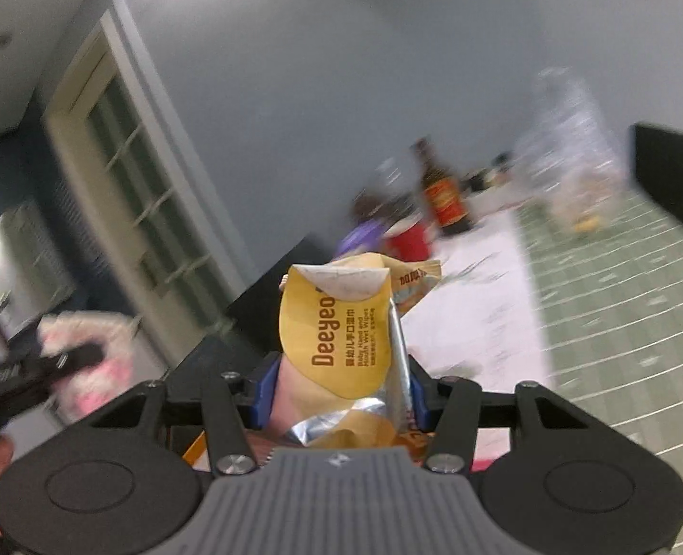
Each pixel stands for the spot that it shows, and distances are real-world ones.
Please give distance of the spot at pixel (573,71) from the spot at pixel (187,300). Tell me briefly.

Roughly 196.6 cm in a straight line.

how far the spot at pixel (90,217) from the spot at pixel (204,5)
Tell me briefly.

Close to 126.1 cm.

Estimate the distance from the camera to the spot at pixel (54,175). Tell me briefly.

Its depth is about 156.6 cm.

